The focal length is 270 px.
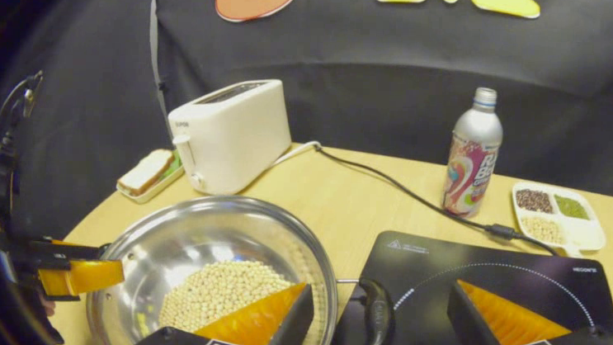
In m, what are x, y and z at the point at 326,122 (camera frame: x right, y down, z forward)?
(0.047, -0.145, 0.674)

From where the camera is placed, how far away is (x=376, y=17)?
1.581ft

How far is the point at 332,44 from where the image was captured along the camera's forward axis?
560mm

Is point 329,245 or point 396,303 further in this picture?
point 329,245

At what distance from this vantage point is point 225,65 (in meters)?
0.711

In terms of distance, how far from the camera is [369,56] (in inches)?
21.18

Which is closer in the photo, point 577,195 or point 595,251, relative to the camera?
point 595,251

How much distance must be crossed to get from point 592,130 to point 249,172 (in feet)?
2.424

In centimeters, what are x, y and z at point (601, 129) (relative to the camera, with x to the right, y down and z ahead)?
(63.4, -13.2, 30.2)

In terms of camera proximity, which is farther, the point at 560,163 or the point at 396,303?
the point at 560,163

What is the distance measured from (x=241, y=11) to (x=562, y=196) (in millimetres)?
896

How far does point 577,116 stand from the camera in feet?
1.100

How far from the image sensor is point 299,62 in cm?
62.0

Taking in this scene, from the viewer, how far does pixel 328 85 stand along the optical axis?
24.41 inches

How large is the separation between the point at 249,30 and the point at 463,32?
21.04 inches

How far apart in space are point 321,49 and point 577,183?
29.28 inches

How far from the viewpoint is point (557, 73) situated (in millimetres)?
329
